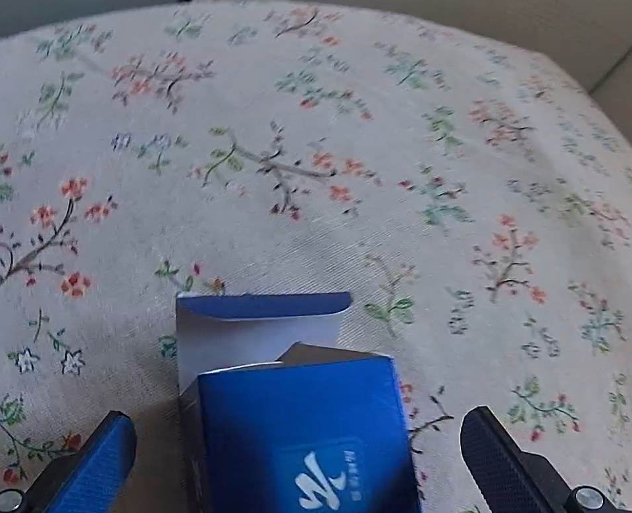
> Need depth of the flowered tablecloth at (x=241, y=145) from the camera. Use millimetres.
It's about 182 millimetres away.
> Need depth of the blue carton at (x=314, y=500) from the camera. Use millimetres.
It's about 87 millimetres away.
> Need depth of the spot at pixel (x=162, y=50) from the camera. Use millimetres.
It's about 201 millimetres away.
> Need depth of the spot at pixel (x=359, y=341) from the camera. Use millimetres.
It's about 154 millimetres away.
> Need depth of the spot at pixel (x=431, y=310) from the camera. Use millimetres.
It's about 170 millimetres away.
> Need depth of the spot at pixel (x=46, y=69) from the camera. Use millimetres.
It's about 176 millimetres away.
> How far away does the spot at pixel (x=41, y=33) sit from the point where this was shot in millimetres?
About 187 millimetres.
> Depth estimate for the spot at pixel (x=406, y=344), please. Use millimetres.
It's 159 millimetres away.
